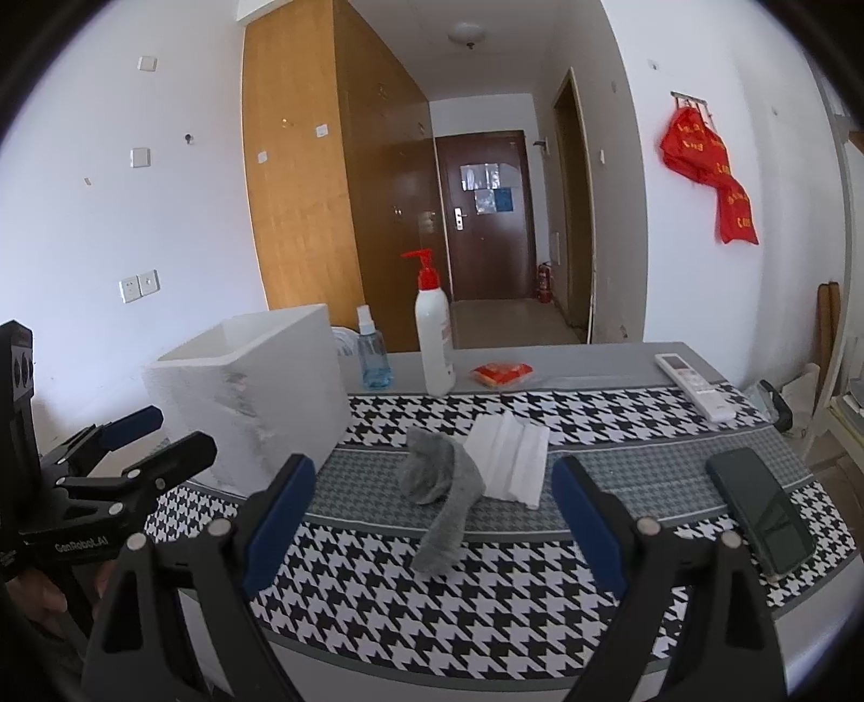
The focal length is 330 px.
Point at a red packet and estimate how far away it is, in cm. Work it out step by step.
Pixel: (503, 372)
Opposite edges: (471, 374), (526, 374)
Apparent span = 526 - 471 = 55 px
True span: about 8.1 cm
Depth = focal length * true span / apparent span = 330 * 8.1 / 55 = 48.6 cm
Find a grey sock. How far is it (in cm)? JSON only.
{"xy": [463, 486], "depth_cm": 22.4}
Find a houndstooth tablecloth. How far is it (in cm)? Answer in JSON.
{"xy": [486, 611], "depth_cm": 17.8}
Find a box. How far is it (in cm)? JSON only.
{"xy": [254, 394], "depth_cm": 24.4}
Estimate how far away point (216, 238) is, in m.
1.194
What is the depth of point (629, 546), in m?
0.062
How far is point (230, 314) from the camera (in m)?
1.331
